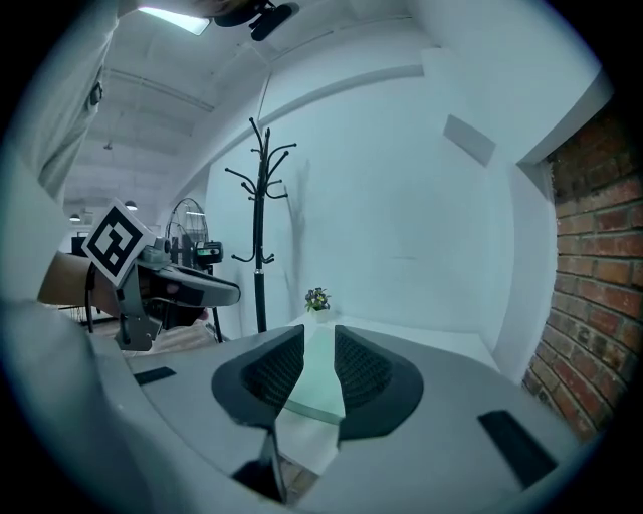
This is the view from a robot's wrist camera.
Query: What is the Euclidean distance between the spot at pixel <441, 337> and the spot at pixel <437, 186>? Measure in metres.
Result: Somewhere around 0.617 m.
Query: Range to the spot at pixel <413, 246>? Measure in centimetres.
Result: Somewhere near 57.6 cm.
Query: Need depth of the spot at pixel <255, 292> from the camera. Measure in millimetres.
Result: Depth: 719 mm.
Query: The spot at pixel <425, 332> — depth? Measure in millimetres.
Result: I'd estimate 515 mm.
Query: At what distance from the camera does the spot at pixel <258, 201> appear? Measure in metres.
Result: About 0.691 m.
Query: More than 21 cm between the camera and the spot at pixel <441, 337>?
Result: yes
